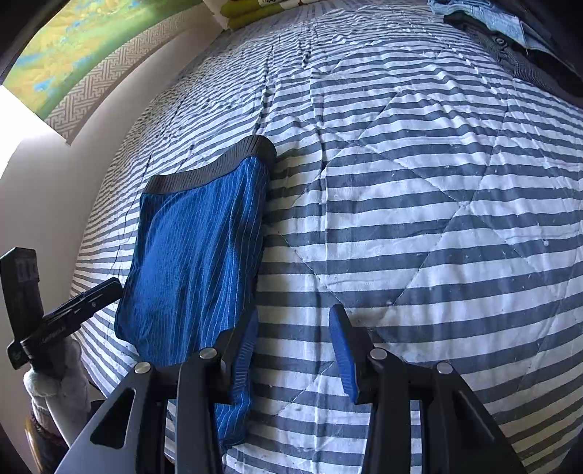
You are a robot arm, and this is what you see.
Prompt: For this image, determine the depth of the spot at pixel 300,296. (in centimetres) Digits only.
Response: 14.2

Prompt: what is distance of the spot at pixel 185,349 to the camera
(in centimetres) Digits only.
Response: 15.3

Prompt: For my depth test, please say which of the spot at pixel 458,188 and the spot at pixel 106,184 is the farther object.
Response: spot at pixel 106,184

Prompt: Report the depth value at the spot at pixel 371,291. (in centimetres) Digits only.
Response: 12.4

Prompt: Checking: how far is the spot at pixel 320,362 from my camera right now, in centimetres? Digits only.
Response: 12.0

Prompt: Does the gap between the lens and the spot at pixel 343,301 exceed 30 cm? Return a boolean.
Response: False

